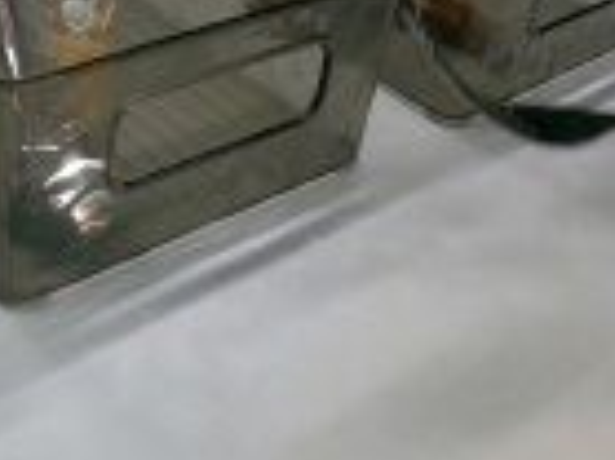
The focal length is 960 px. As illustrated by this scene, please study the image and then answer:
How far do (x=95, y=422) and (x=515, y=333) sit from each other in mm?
133

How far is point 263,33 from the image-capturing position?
27.9 centimetres

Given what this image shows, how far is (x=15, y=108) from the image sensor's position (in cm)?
23.2

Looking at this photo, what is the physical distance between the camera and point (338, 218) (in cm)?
33.5

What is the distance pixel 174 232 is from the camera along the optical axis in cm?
30.6

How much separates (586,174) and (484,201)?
0.050 metres

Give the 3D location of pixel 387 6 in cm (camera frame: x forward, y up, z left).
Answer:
(31.5, 7.1, -2.4)

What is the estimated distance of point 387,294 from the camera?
1.010 ft

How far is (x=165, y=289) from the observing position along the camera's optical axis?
0.963ft

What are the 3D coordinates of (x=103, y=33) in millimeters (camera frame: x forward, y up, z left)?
(404, 83, 86)

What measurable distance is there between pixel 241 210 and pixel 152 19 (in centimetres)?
13.3

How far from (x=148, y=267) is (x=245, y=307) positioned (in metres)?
0.034

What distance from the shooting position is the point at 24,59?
379 mm

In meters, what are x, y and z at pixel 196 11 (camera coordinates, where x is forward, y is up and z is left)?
(0.405, 0.091, 0.047)

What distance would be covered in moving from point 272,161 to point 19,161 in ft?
0.326

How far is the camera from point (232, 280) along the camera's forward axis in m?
0.301

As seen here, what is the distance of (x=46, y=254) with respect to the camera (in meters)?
0.270

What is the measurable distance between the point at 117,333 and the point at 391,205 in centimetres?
11.7
